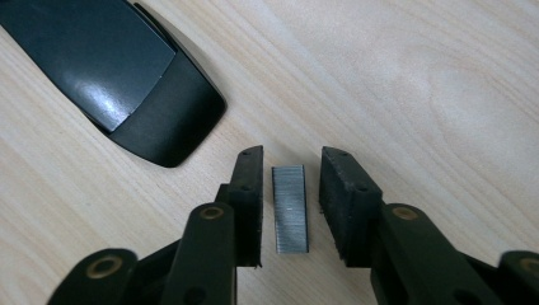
width (the small shiny rectangular block located at x=289, y=174): 11 mm
approx. length of the small shiny rectangular block located at x=289, y=174: 32 mm
the small shiny rectangular block located at x=289, y=174 depth from viewpoint: 97 mm
